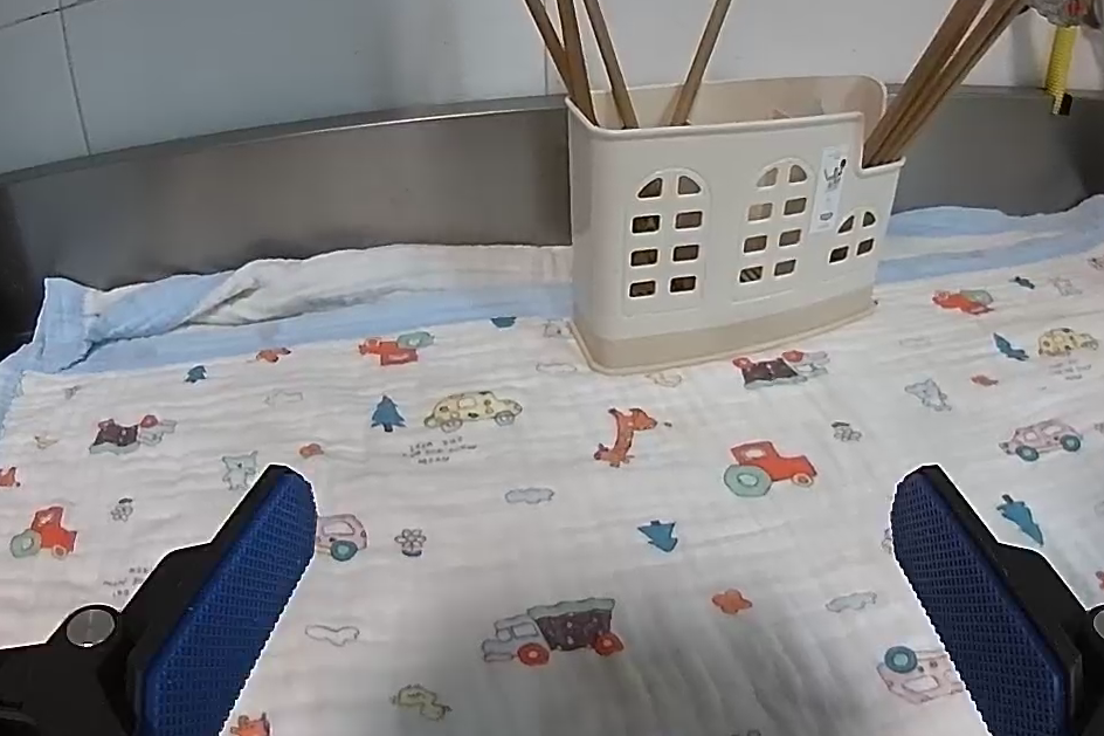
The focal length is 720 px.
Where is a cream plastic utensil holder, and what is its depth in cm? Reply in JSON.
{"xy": [728, 233], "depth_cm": 36.9}
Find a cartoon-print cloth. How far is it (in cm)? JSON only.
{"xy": [605, 719], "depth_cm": 22.3}
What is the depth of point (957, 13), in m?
0.292
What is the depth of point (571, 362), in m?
0.404
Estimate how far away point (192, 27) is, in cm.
38.8
